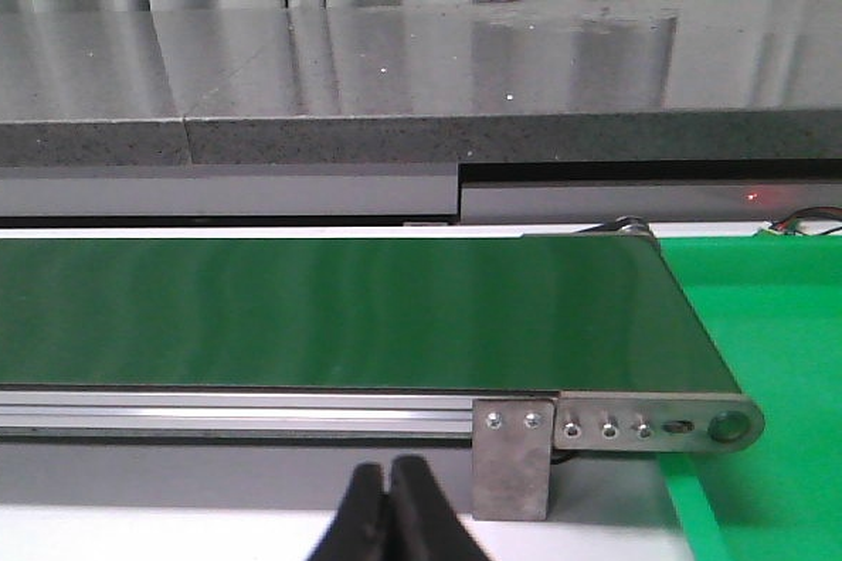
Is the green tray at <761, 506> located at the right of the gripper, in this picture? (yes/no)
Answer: Yes
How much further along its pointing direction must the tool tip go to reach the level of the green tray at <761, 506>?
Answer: 17.2 cm
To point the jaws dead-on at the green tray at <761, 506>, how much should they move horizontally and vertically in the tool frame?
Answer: Right 16.7 cm, then down 11.8 cm
